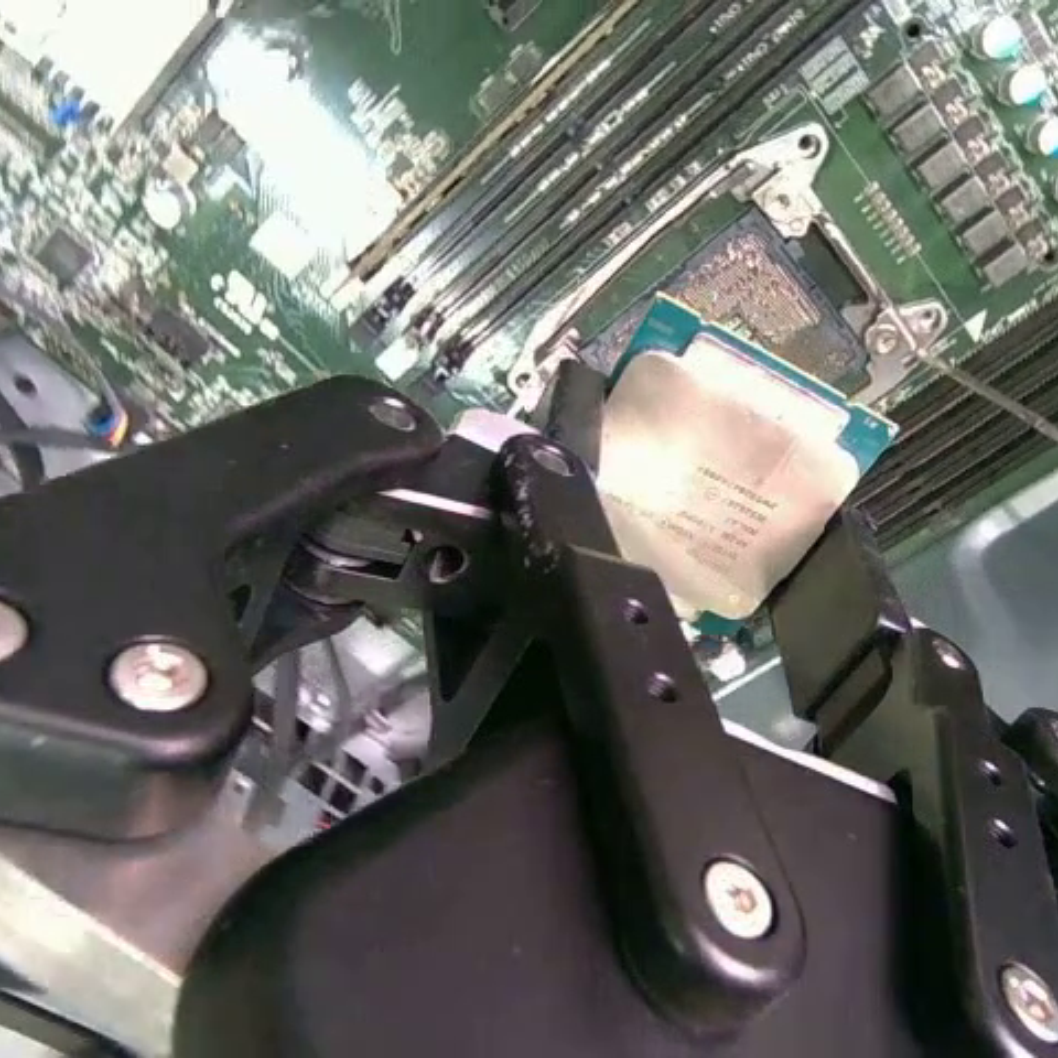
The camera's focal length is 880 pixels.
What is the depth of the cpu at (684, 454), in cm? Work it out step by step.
True span ≈ 4.2 cm
Edge pixels: (603, 407), (820, 534)
Span in the image = sqrt((820 - 603)^2 + (534 - 407)^2) = 251 px
Depth = focal length * true span / span in the image = 880 * 4.2 / 251 = 14.7 cm
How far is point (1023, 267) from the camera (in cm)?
21.8
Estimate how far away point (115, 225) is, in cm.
21.9
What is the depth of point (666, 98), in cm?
20.2
